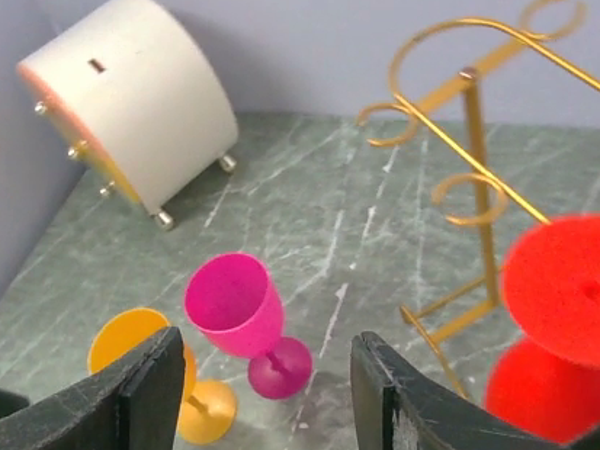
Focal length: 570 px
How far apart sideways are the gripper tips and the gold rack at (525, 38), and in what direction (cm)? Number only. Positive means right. 14.0
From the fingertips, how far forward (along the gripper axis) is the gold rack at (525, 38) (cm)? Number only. 23.3
